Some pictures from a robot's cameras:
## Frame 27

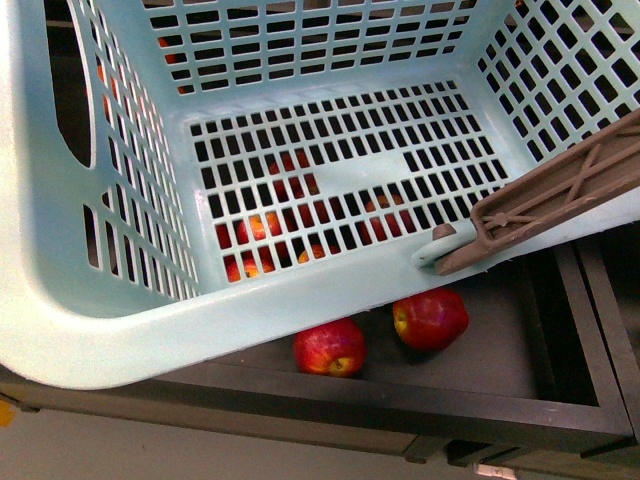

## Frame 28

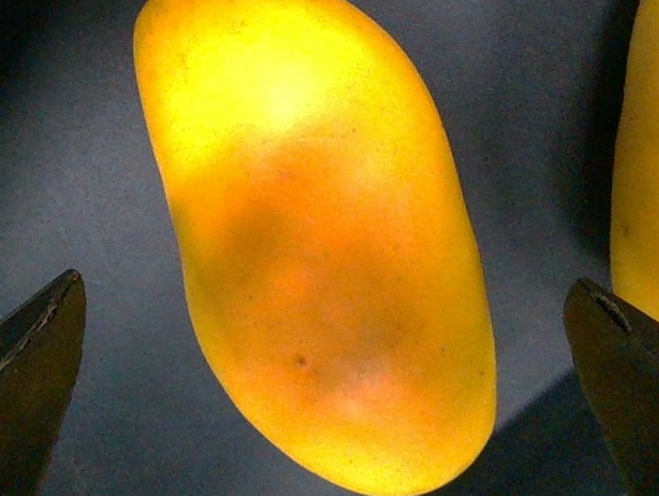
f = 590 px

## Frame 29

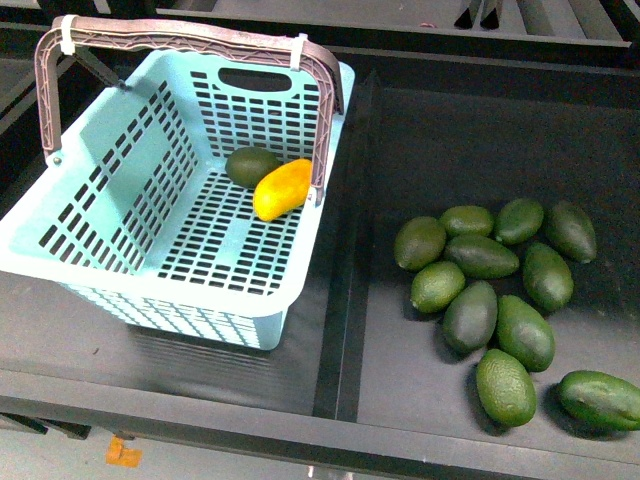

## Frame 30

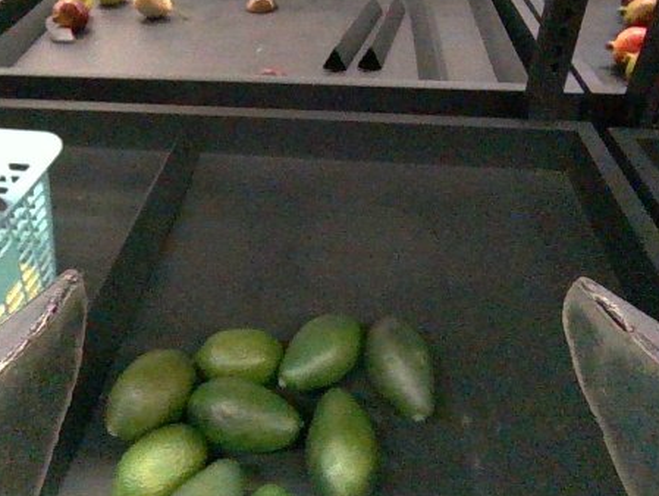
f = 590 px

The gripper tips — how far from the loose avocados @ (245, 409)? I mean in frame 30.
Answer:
43.0 centimeters
